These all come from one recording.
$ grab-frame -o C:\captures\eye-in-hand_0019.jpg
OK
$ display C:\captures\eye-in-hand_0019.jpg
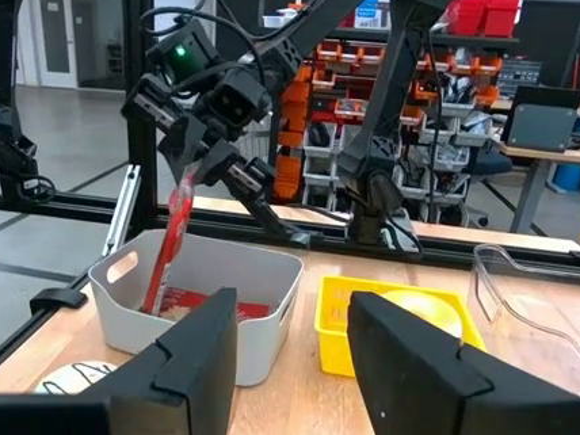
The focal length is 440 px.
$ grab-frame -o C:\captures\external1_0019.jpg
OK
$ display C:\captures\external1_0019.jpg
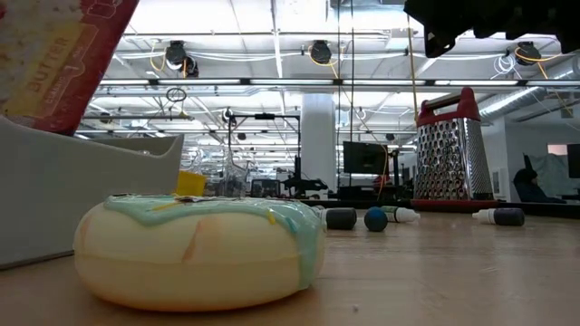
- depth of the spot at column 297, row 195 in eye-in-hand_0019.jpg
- It's roughly 2.68 m from the lens.
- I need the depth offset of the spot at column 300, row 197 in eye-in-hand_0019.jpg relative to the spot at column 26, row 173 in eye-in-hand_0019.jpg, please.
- The gap is 1.97 m.
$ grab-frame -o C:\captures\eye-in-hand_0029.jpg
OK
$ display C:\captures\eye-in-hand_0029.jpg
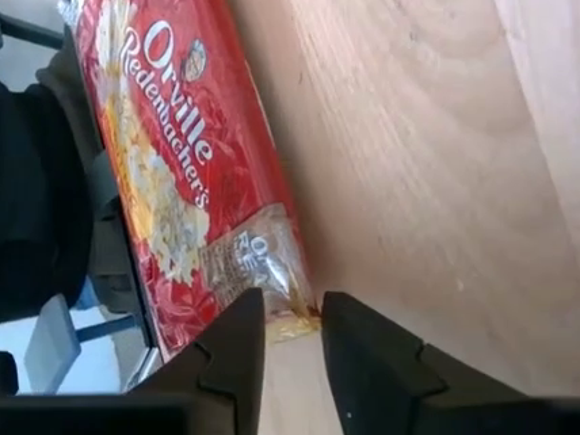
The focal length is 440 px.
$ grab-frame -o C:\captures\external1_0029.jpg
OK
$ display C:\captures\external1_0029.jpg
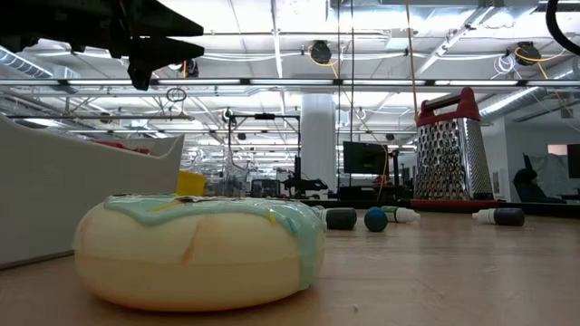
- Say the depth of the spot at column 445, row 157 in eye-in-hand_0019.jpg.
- It's roughly 2.18 m from the lens.
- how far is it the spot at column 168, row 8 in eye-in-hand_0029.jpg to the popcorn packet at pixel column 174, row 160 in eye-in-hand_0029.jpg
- Straight line: 0.05 m.
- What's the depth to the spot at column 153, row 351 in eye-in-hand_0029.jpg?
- Around 0.21 m.
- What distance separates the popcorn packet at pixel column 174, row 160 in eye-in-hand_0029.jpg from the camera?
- Estimated at 0.14 m.
